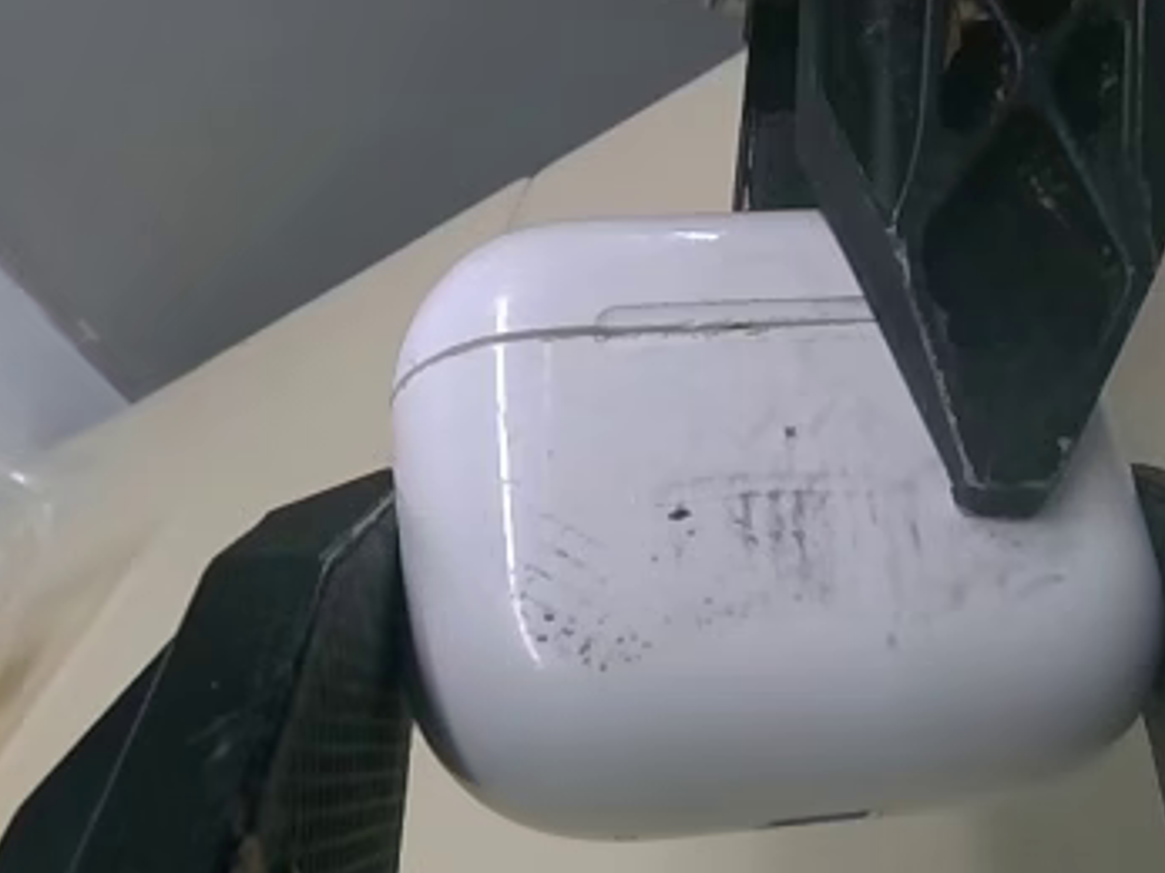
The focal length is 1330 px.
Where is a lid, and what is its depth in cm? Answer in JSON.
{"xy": [602, 280], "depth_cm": 9.3}
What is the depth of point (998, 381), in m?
0.09
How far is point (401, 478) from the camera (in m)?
0.09
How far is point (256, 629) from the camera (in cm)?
7.5
